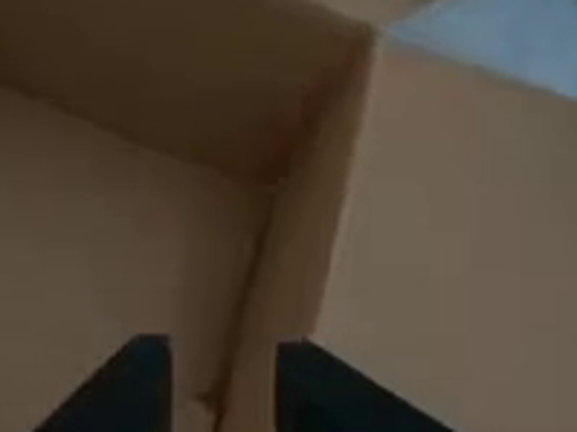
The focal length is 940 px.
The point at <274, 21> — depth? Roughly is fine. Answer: About 422 mm from the camera.
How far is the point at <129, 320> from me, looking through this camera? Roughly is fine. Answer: It's about 493 mm away.
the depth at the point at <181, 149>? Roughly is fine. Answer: Looks like 533 mm.
